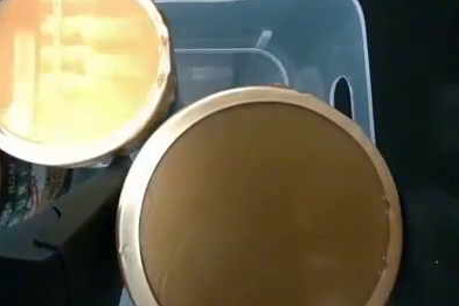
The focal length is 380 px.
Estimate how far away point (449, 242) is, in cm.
6.5
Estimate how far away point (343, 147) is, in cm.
7.8
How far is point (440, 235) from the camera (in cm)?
6.7
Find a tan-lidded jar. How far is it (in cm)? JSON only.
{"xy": [259, 227], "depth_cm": 7.5}
